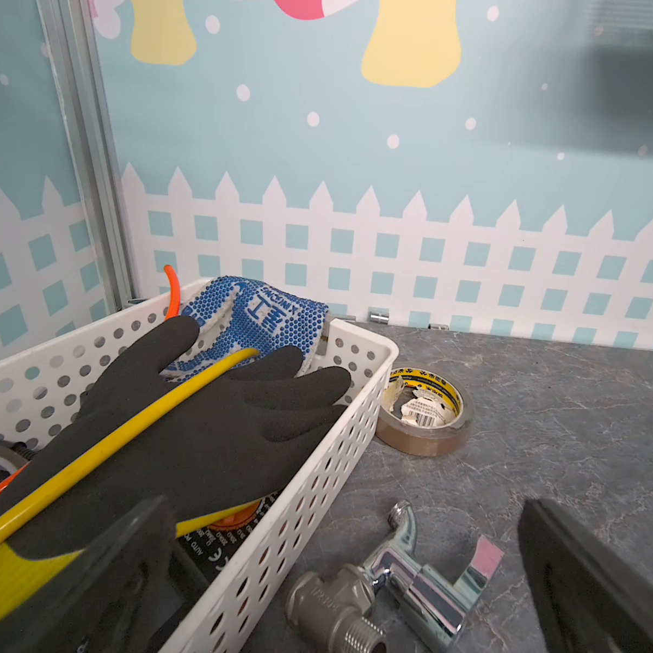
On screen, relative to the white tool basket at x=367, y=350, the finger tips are lower.
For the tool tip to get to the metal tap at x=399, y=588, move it 1.3 inches to the right, 4.9 inches down and 2.0 inches forward.
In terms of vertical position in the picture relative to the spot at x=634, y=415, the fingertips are further down.
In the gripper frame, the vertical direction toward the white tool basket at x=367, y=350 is down.
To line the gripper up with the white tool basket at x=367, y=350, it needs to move 0.9 inches to the right.
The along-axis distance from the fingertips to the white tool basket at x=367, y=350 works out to 7.4 inches.
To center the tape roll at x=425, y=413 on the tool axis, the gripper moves 3.1 inches to the right and 5.3 inches down.
